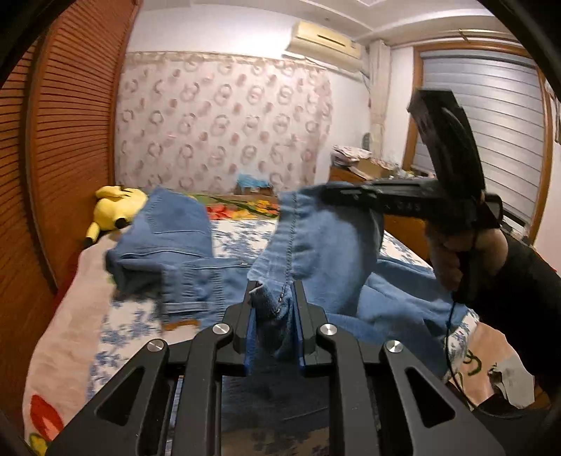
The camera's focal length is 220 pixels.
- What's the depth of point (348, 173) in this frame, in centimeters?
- 206.6 centimeters
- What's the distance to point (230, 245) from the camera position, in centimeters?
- 42.9 centimeters
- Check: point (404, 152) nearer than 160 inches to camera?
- yes
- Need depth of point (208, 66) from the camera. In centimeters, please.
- 150.7 centimeters
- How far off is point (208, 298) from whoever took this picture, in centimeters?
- 25.5 centimeters
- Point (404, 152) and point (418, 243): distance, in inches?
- 39.7 inches
